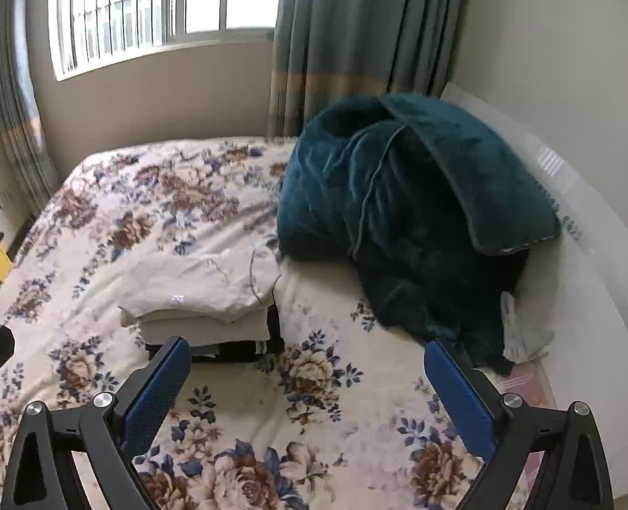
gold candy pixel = No gold candy in this image
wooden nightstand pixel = No wooden nightstand in view
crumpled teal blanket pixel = (406, 217)
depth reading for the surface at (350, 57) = 120 cm
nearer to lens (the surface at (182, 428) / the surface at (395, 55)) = The surface at (182, 428)
